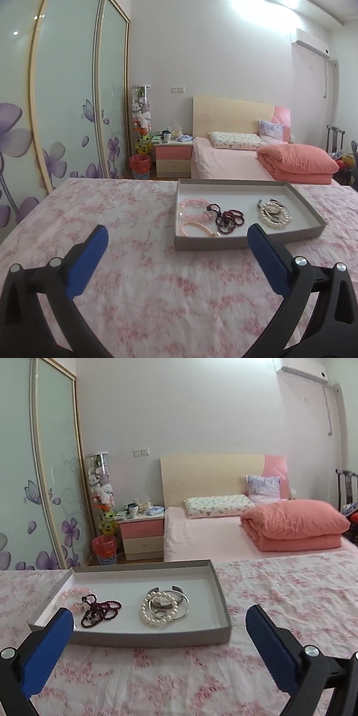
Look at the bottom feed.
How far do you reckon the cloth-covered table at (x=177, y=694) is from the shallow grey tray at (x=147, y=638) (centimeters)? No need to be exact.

About 9 centimeters

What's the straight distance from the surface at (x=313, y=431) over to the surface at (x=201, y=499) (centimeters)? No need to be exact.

About 188 centimeters

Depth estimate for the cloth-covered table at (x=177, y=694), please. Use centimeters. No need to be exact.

About 19 centimeters

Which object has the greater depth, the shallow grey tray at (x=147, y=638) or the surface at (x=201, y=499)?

The surface at (x=201, y=499)

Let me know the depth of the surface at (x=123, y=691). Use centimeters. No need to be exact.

About 20 centimeters

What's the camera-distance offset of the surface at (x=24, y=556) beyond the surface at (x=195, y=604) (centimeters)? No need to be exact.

About 76 centimeters

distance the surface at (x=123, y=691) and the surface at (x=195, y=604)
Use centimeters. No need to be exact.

About 20 centimeters

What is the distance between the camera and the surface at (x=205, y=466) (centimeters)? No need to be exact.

About 213 centimeters

